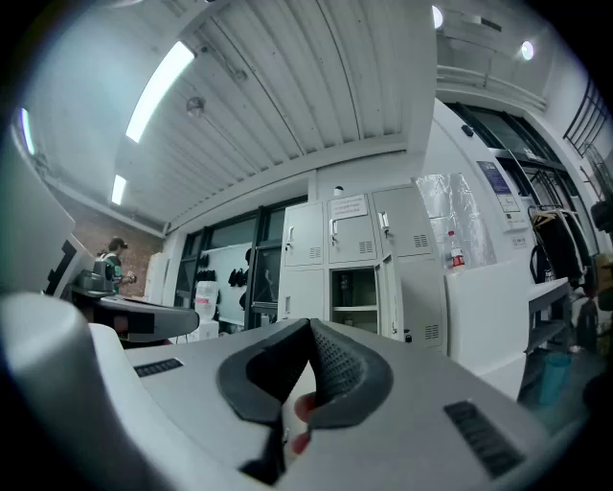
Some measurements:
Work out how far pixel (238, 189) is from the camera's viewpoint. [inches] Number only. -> 88.1
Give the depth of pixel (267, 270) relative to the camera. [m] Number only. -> 1.948
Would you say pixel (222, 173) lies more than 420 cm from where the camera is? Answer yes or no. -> no
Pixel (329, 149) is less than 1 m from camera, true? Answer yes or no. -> no
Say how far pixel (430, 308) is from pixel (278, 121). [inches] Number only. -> 84.2
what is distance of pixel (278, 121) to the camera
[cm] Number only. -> 134.7
